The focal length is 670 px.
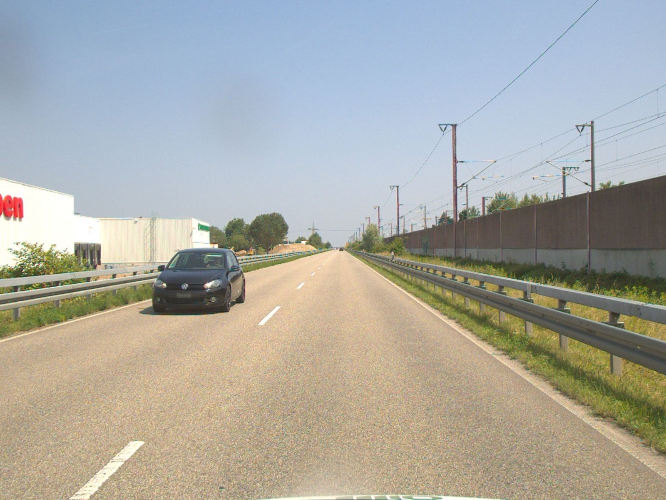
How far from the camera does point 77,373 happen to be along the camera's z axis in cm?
826

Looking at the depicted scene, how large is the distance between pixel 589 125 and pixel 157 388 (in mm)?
58954

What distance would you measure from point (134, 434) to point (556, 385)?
4585mm

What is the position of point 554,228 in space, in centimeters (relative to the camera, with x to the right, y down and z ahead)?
(1060, -96, 3183)

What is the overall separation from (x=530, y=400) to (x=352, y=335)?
523 centimetres

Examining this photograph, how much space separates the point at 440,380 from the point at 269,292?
595 inches

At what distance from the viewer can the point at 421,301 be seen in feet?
63.7

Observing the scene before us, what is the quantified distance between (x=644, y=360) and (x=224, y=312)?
422 inches

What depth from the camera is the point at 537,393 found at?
721cm

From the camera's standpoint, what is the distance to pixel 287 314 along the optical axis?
15.3 m

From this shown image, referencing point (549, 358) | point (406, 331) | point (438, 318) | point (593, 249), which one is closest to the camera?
point (549, 358)

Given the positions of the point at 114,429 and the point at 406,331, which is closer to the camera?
the point at 114,429

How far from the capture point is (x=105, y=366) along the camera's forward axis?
8.69 meters

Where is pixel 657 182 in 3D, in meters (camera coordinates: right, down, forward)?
(10.45, -2.07, 21.36)

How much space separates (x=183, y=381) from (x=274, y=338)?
3740 millimetres

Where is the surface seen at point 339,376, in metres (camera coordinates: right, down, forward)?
(0.08, 1.45, 8.11)

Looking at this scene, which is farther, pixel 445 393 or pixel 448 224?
pixel 448 224

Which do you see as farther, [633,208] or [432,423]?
[633,208]

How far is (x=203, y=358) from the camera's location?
9357 millimetres

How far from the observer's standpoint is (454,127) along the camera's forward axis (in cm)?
5961

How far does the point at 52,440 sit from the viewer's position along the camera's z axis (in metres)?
5.40

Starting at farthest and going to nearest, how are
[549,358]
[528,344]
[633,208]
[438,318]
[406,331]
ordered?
[633,208]
[438,318]
[406,331]
[528,344]
[549,358]

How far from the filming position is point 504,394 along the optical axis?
720 cm
